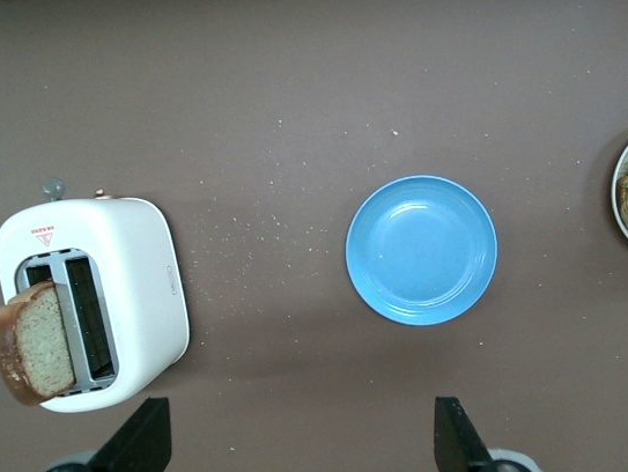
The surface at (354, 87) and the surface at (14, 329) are 46.6 centimeters apart.
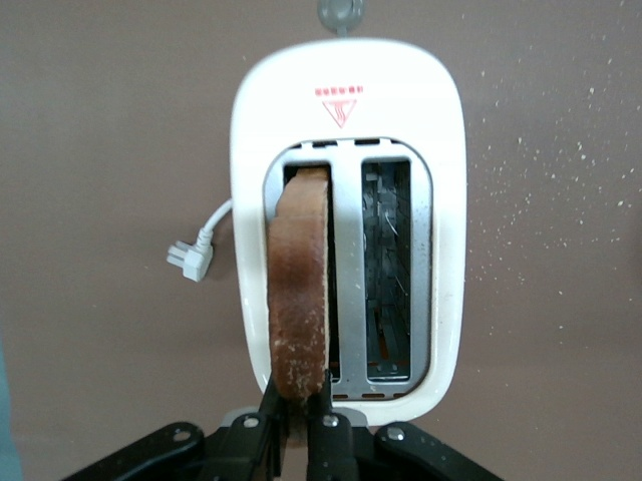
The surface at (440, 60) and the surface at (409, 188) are 19.2 centimeters apart.
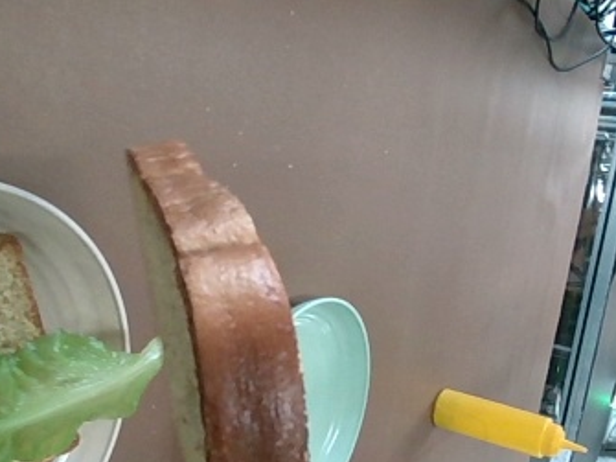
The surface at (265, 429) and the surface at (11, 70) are 24.8 centimeters apart.
